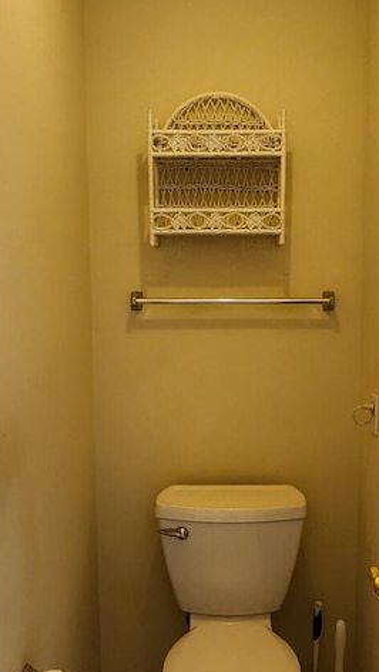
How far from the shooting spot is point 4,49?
1311 mm

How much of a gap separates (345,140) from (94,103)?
804mm

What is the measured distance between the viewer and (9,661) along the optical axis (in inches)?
48.4

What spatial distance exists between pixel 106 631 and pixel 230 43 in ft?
6.52

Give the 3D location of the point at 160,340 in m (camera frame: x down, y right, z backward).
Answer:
(0.02, -0.09, -2.14)

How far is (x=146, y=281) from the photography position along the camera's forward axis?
213 centimetres

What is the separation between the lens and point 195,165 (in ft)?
6.73

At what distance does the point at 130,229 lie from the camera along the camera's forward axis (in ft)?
6.97

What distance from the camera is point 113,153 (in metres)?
2.12

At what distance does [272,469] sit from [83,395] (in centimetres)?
67

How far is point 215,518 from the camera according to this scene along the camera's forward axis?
1.90 metres

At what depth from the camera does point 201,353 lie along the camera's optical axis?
2.13 meters

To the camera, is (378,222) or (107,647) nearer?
(378,222)

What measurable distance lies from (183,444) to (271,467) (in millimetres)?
306

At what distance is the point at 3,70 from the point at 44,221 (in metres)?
0.37

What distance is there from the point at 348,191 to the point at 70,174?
0.87m

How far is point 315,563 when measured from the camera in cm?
214

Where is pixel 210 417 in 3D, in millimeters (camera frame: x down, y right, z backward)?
(278, 75, -2150)

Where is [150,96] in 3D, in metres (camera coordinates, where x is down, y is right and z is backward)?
(-0.75, -0.12, -2.10)
